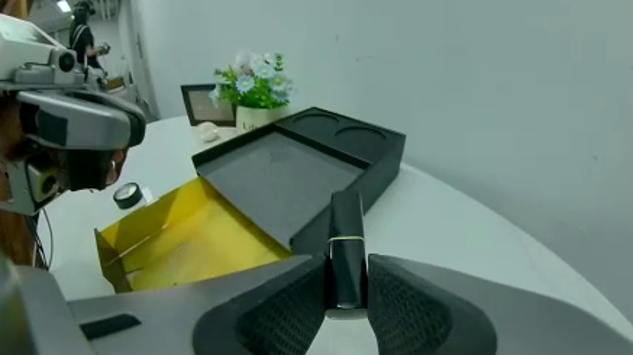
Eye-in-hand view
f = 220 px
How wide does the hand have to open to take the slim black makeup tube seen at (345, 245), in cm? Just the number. 2.1
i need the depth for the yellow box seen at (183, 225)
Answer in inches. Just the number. 9.7
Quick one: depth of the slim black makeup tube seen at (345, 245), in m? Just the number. 0.120
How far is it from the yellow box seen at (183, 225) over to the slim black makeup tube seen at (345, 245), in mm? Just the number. 259
